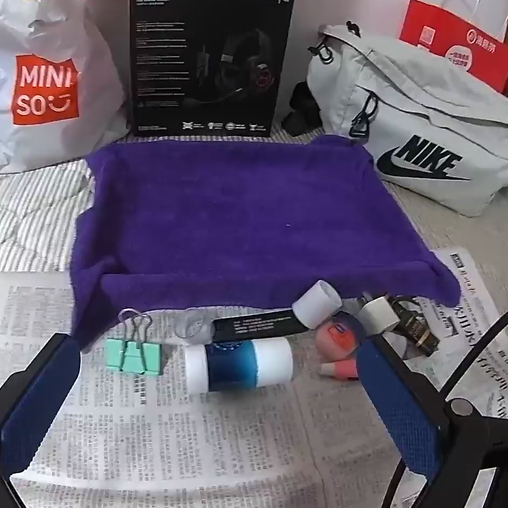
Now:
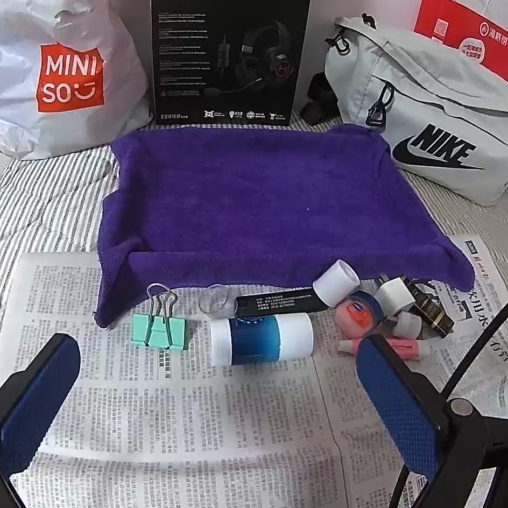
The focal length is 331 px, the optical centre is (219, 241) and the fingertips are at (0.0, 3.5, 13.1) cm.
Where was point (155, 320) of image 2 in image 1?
[129, 345]
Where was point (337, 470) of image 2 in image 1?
[319, 497]
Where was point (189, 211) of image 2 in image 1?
[166, 228]
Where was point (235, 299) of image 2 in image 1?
[212, 322]
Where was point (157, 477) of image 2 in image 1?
[135, 506]
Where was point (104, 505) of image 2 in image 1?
out of view
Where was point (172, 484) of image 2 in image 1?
out of view
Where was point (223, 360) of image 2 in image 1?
[199, 387]
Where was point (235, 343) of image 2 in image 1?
[211, 369]
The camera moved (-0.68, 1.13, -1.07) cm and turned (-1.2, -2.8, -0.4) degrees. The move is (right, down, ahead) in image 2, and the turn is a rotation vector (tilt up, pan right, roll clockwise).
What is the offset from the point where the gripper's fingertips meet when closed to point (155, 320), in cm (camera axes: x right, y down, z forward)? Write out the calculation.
Same point in image 1: (129, 345)
Lens distortion: too large to triangulate
Depth by eye ~ 24.7 cm
Right of the camera ~ -4.9 cm
Down from the camera ~ 6.0 cm
Offset = (right, down, depth) - fingertips = (-4.9, 6.0, 24.7) - (0.0, 3.5, 13.1) = (-4.9, 2.5, 11.6) cm
Between the fingers? no
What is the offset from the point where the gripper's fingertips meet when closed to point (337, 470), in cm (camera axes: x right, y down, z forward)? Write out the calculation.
Same point in image 1: (319, 497)
Lens distortion: too large to triangulate
Depth by eye ~ 18.1 cm
Right of the camera ~ 8.3 cm
Down from the camera ~ 16.1 cm
Offset = (right, down, depth) - fingertips = (8.3, 16.1, 18.1) - (0.0, 3.5, 13.1) = (8.3, 12.6, 5.0) cm
Between the fingers? no
